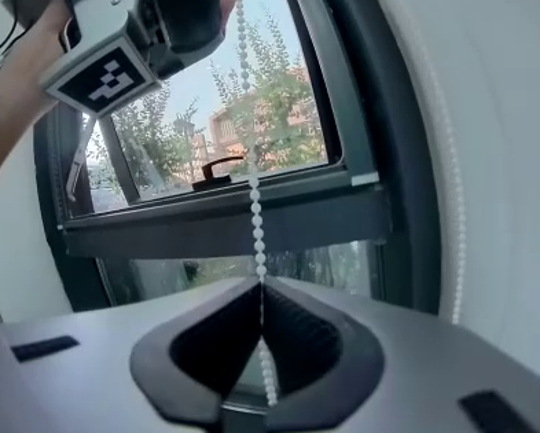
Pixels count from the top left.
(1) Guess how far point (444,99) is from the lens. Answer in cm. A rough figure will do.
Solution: 12 centimeters
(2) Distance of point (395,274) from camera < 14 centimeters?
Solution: no
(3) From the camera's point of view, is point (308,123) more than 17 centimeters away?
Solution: yes
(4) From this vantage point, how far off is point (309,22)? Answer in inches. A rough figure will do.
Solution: 7 inches
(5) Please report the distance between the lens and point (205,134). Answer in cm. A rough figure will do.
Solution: 49 centimeters
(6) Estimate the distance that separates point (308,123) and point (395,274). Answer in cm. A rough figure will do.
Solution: 34 centimeters
